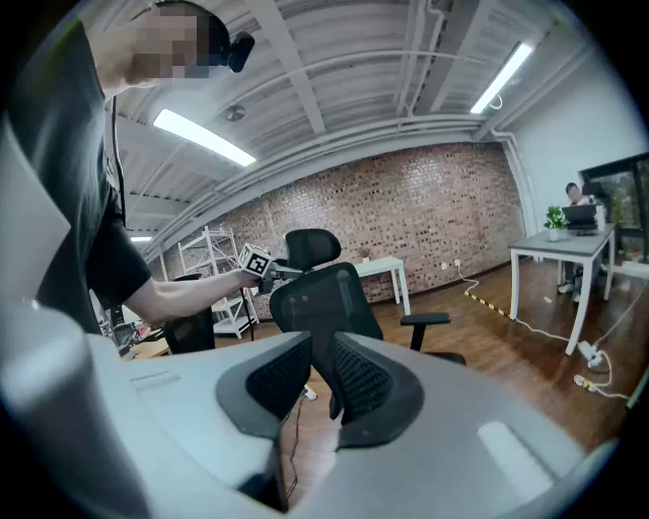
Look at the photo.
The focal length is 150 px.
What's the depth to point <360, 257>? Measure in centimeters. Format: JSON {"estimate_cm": 281.4}
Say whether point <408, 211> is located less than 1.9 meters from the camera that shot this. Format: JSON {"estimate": false}
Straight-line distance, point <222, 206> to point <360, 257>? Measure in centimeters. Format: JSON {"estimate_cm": 348.8}
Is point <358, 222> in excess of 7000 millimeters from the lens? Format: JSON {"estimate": false}
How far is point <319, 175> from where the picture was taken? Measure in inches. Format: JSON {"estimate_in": 114.1}
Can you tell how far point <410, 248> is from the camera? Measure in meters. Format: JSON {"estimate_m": 2.607}
